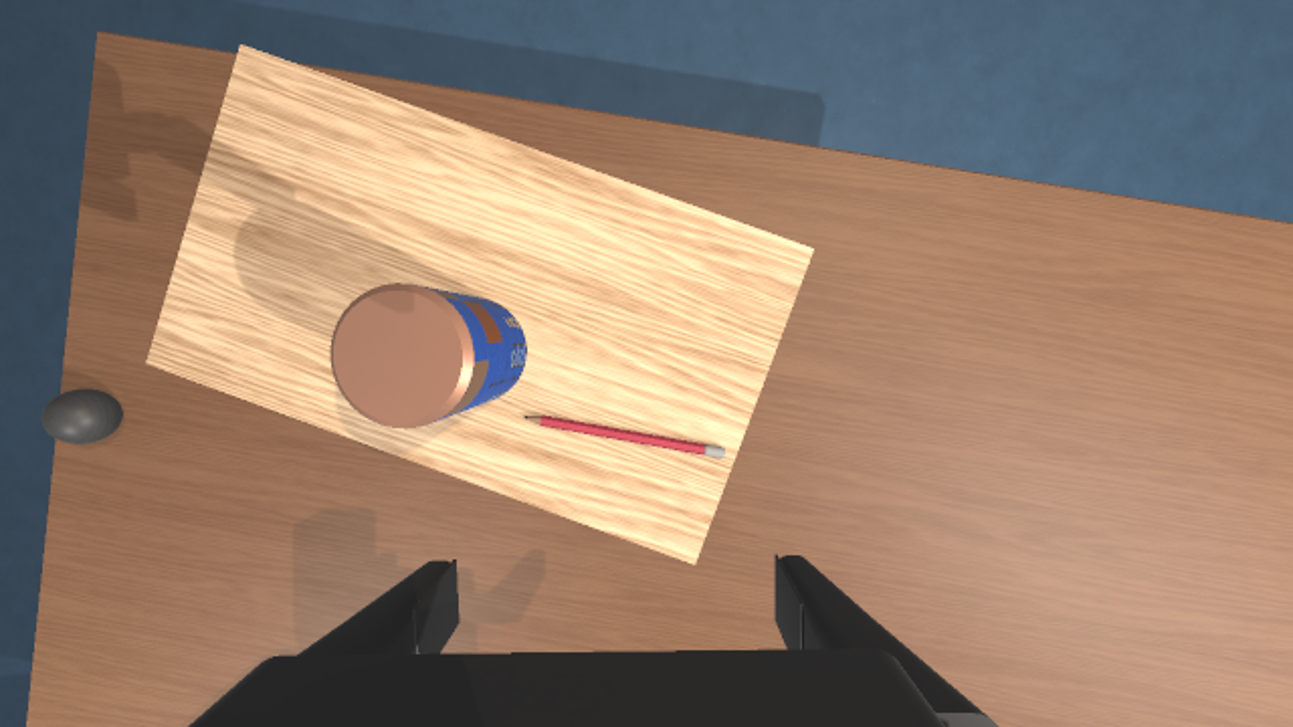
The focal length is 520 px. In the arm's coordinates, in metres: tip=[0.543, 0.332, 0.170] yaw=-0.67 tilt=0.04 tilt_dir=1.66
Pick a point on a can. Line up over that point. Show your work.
Can: at (425, 354)
Spot straight below the gripper: (647, 424)
Gap right in the image ≈ -0.106 m
Gap up in the image ≈ 0.055 m
Image right, in the arm's axes = (cos(yaw), sin(yaw)) = (cos(-0.67), sin(-0.67)) = (0.784, -0.621)
Image up, in the arm's axes = (-sin(yaw), cos(yaw)) = (0.621, 0.784)
Move = gap right * image right + gap up * image up = -0.106 * (0.784, -0.621) + 0.055 * (0.621, 0.784) = (-0.049, 0.109) m
Goal = tip + move = (0.543, 0.332) + (-0.049, 0.109) = (0.494, 0.441) m
Length of the move = sqrt((-0.049)^2 + 0.109^2) = 0.120 m
Lined up already (within 0.02 m)? 0.120 >= 0.02, so no
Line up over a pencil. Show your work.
Pencil: at (629, 435)
Spot straight below the gripper: (647, 424)
Gap right in the image ≈ -0.013 m
Gap up in the image ≈ -0.006 m
Image right, in the arm's axes = (cos(yaw), sin(yaw)) = (cos(-0.67), sin(-0.67)) = (0.784, -0.621)
Image up, in the arm's axes = (-sin(yaw), cos(yaw)) = (0.621, 0.784)
Move = gap right * image right + gap up * image up = -0.013 * (0.784, -0.621) + (-0.006) * (0.621, 0.784) = (-0.014, 0.003) m
Goal = tip + move = (0.543, 0.332) + (-0.014, 0.003) = (0.529, 0.335) m
Length of the move = sqrt((-0.014)^2 + 0.003^2) = 0.014 m
Lined up already (within 0.02 m)? 0.014 < 0.02, so yes
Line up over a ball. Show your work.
Ball: at (81, 417)
Spot straight below the gripper: (647, 424)
Gap right in the image ≈ -0.379 m
Gap up in the image ≈ 0.014 m
Image right, in the arm's axes = (cos(yaw), sin(yaw)) = (cos(-0.67), sin(-0.67)) = (0.784, -0.621)
Image up, in the arm's axes = (-sin(yaw), cos(yaw)) = (0.621, 0.784)
Move = gap right * image right + gap up * image up = -0.379 * (0.784, -0.621) + 0.014 * (0.621, 0.784) = (-0.288, 0.246) m
Goal = tip + move = (0.543, 0.332) + (-0.288, 0.246) = (0.255, 0.578) m
Length of the move = sqrt((-0.288)^2 + 0.246^2) = 0.379 m
Lined up already (within 0.02 m)? 0.379 >= 0.02, so no
